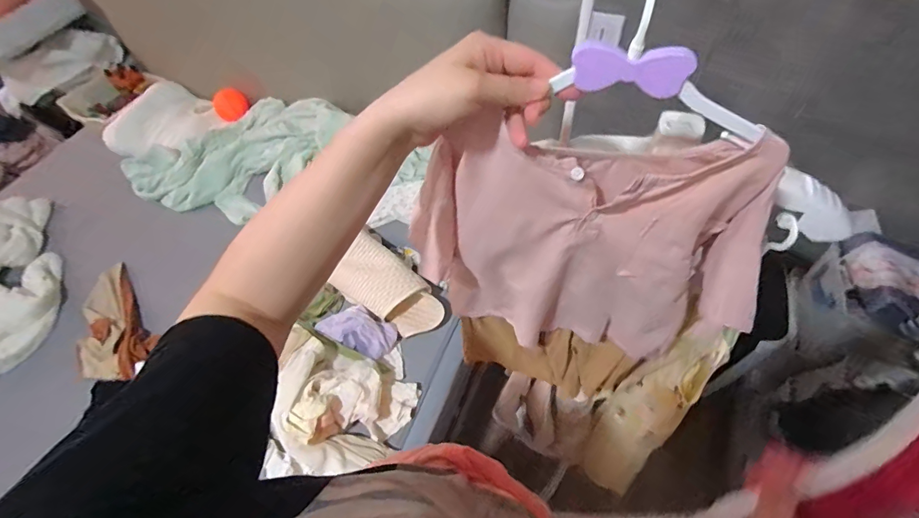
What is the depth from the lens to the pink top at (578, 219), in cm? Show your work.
Edges: (411, 221), (761, 251)
Actual size across the line of sight ≈ 42.4 cm
Size in pixels = sqrt((761 - 411)^2 + (251 - 221)^2) = 351 px
Focal length ≈ 410 px
Distance from the camera = focal length * actual size / size in pixels = 410 * 42.4 / 351 = 49.5 cm
